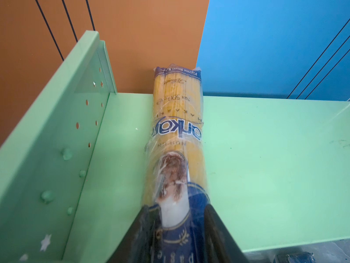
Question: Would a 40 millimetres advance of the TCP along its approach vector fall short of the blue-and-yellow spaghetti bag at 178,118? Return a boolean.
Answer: True

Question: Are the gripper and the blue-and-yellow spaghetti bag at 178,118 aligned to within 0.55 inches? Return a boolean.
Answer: False

